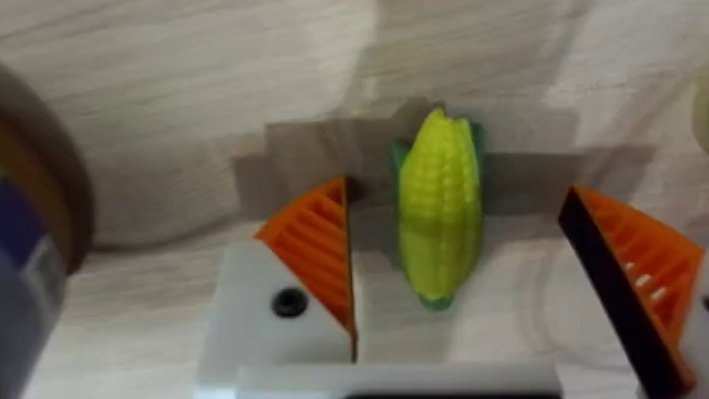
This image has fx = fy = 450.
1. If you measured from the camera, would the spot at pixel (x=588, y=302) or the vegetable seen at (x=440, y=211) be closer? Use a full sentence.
In this photo, of the spot at pixel (x=588, y=302) and the vegetable seen at (x=440, y=211), the one closer to the camera is the vegetable seen at (x=440, y=211).
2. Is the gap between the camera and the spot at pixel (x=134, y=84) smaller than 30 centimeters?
Yep.
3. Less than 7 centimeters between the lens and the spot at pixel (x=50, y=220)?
Nope.
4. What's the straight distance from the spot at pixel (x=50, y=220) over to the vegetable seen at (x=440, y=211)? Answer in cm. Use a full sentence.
Taking depth into account, the spot at pixel (x=50, y=220) and the vegetable seen at (x=440, y=211) are 14.6 centimeters apart.
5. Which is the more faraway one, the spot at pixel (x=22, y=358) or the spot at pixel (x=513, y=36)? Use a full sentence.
Of the spot at pixel (x=22, y=358) and the spot at pixel (x=513, y=36), the one sitting further away is the spot at pixel (x=513, y=36).
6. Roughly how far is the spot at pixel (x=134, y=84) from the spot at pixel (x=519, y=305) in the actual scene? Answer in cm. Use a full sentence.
The spot at pixel (x=134, y=84) and the spot at pixel (x=519, y=305) sit about 20.1 centimeters from each other.
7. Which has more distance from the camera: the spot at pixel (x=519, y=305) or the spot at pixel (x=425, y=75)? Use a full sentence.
As for the spot at pixel (x=425, y=75) and the spot at pixel (x=519, y=305), the farther away is the spot at pixel (x=519, y=305).
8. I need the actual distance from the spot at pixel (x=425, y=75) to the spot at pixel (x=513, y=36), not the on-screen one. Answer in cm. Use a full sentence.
Measured in 3D, the distance from the spot at pixel (x=425, y=75) to the spot at pixel (x=513, y=36) is 3.5 centimeters.
